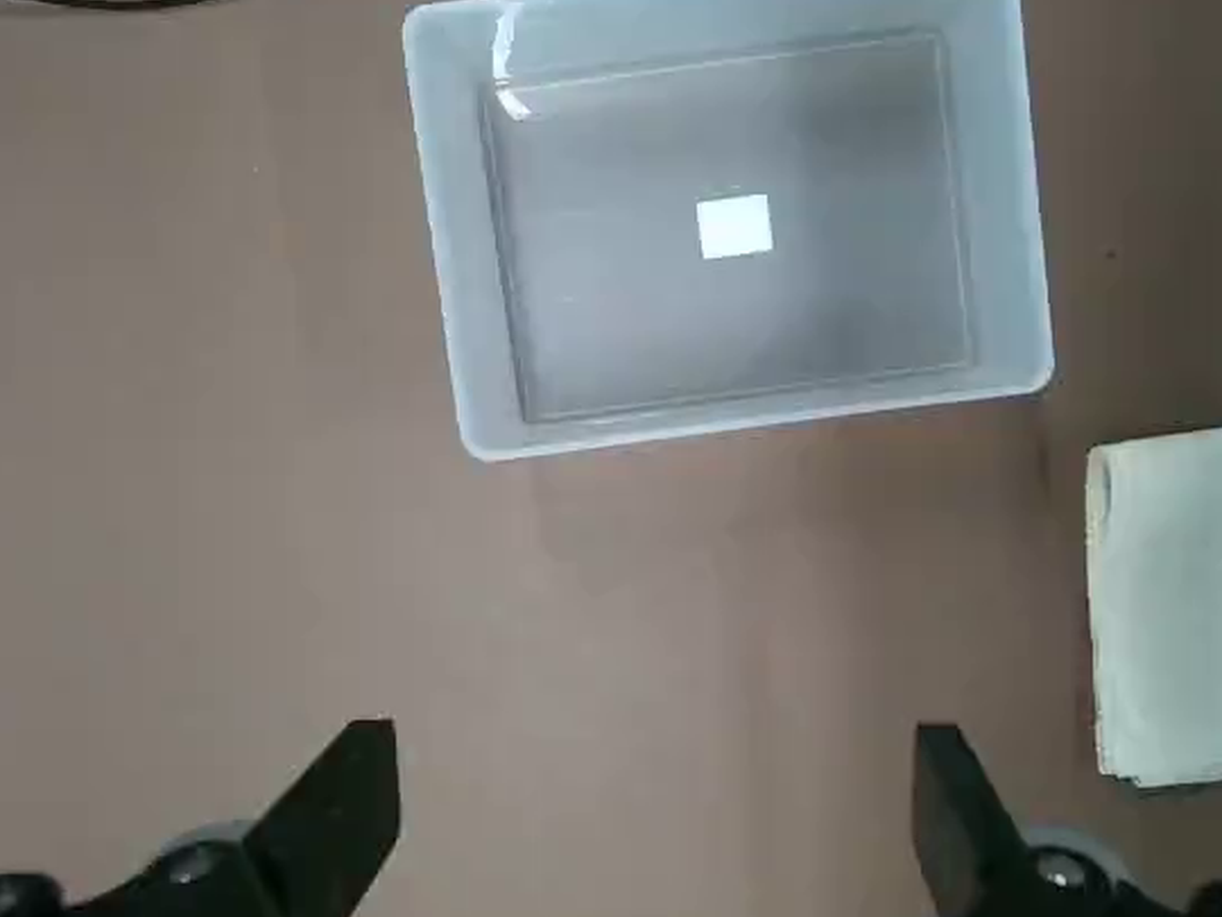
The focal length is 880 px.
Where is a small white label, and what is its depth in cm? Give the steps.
Location: (736, 229)
Edges: (701, 230), (770, 222)
Size in the image = √((770 - 701)² + (230 - 222)²) = 69 px
Real size ≈ 4.5 cm
Depth = focal length × real size / size in the image = 880 × 4.5 / 69 = 57.4 cm
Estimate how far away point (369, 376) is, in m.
0.575
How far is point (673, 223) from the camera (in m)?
0.567
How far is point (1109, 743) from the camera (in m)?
0.578
